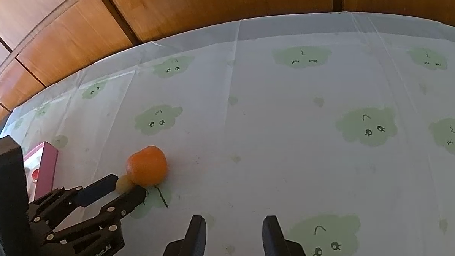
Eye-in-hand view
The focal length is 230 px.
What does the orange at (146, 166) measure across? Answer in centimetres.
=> The true width of the orange at (146, 166) is 4.0 centimetres.
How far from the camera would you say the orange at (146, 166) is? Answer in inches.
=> From where the picture was taken, the orange at (146, 166) is about 8.2 inches away.
